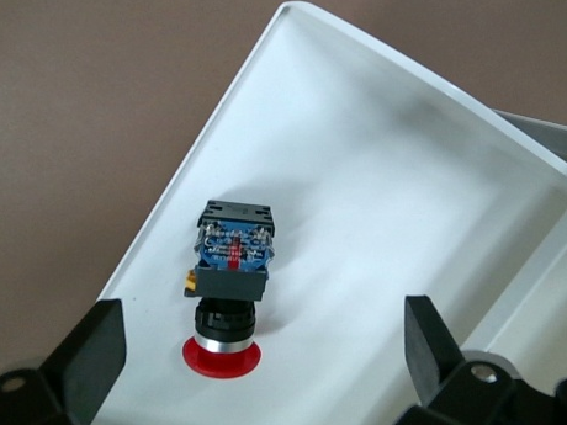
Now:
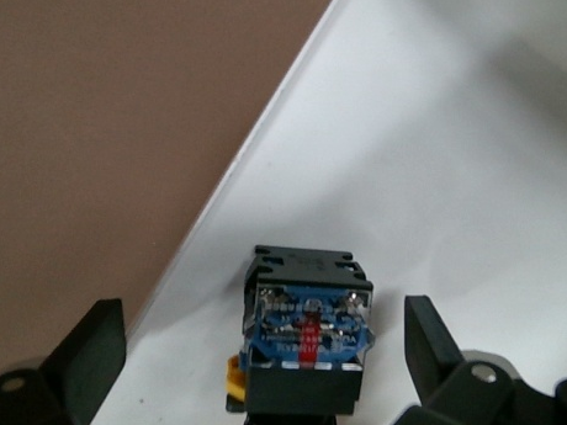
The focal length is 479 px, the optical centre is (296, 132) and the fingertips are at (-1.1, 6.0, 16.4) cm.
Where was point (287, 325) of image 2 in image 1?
[220, 244]
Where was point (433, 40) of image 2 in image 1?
[326, 75]
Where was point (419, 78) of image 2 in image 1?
[318, 100]
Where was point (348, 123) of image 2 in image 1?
[268, 124]
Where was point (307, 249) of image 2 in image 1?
[241, 203]
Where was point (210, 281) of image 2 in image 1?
[178, 222]
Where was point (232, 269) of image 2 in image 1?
[193, 215]
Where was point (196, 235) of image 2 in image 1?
[169, 194]
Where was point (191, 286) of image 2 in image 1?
[166, 225]
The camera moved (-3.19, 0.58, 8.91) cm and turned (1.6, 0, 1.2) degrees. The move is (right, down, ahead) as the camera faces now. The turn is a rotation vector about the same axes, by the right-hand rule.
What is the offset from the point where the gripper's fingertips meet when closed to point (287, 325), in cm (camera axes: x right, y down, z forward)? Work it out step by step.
Same point in image 1: (220, 244)
Lens distortion: small
With the camera's turn undone = (220, 244) rotated by (-1.6, 0, -1.2) degrees = (222, 260)
Parallax in x = 222 − 287 = -65 px
Pixels from centre = 222 − 296 = -74 px
Depth = (focal length × move right − pixels from centre × move ahead) / parallax = (479 × (-3.19) − (-74) × 8.91) / (-65) = (-1528.01 − (-659.34)) / (-65) = -868.67 / (-65) = 13.4 cm
Right of the camera = (x − centre x) × depth / focal length = (287 − 296) × 13.4 / 479 = -0.3 cm
Down from the camera = (y − centre y) × depth / focal length = (325 − 132) × 13.4 / 479 = 5.4 cm
Offset = (right, down, depth) − fingertips = (-0.3, 5.4, 13.4) − (-1.1, 6.0, 16.4) = (0.8, -0.6, -3.0) cm
Between the fingers? maybe
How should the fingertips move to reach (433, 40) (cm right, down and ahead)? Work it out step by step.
Same point in image 1: (326, 75)
Lens distortion: small
With the camera's turn undone = (326, 75) rotated by (-1.6, 0, -1.2) degrees = (325, 88)
Parallax in x = 325 − 433 = -108 px
Pixels from centre = 325 − 296 = 29 px
Depth = (focal length × move right − pixels from centre × move ahead) / parallax = (479 × (-3.19) − 29 × 8.91) / (-108) = (-1528.01 − 258.39) / (-108) = -1786.4 / (-108) = 16.5 cm
Right of the camera = (x − centre x) × depth / focal length = (433 − 296) × 16.5 / 479 = 4.7 cm
Down from the camera = (y − centre y) × depth / focal length = (40 − 132) × 16.5 / 479 = -3.2 cm
Offset = (right, down, depth) − fingertips = (4.7, -3.2, 16.5) − (-1.1, 6.0, 16.4) = (5.8, -9.2, 0.1) cm
Between the fingers? no
